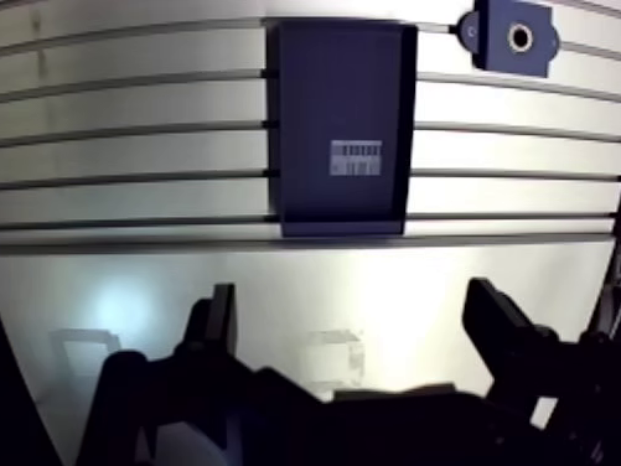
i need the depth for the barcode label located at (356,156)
~45.9 cm

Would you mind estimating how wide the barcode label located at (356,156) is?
~3.5 cm

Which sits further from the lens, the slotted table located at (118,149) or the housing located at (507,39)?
The slotted table

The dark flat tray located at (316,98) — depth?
~43.4 cm

